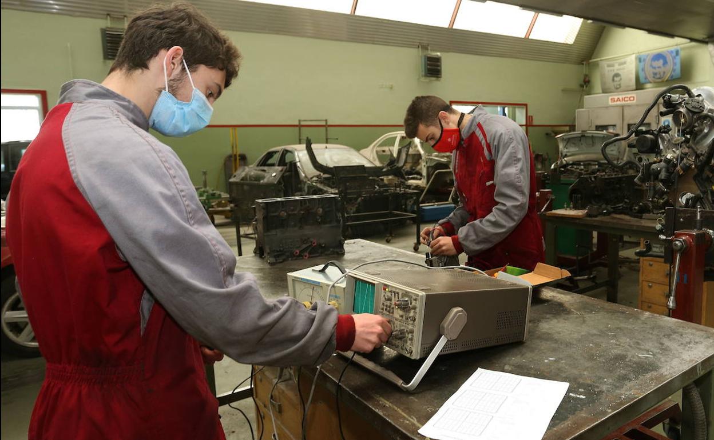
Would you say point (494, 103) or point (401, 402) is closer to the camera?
point (401, 402)

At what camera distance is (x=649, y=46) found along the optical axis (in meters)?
10.9

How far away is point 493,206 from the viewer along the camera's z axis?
2.30 meters

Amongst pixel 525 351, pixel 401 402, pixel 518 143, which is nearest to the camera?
pixel 401 402

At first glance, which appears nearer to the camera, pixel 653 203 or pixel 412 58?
pixel 653 203

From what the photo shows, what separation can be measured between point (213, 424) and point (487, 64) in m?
11.2

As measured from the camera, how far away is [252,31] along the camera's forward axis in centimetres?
847

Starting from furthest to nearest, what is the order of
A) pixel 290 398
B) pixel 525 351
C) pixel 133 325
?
pixel 290 398 > pixel 525 351 > pixel 133 325

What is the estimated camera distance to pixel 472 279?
1418mm

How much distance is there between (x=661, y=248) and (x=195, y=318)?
3.78m

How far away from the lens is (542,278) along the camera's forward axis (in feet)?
6.06

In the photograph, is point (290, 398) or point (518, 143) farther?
point (518, 143)

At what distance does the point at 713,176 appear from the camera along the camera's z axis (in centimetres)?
234

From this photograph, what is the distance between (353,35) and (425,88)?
6.39 ft

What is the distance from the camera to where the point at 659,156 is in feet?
8.02

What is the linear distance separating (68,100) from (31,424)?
2.29 feet

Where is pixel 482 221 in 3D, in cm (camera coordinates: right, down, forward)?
(56, 1, 218)

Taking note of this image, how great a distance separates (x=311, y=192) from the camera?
6.35m

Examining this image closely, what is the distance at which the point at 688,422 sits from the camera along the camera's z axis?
1.50 m

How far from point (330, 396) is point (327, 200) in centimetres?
137

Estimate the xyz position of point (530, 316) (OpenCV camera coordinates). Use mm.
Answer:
(588, 328, 1656)

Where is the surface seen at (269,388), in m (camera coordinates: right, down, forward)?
(-0.34, 0.66, 1.91)

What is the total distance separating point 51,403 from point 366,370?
0.72m
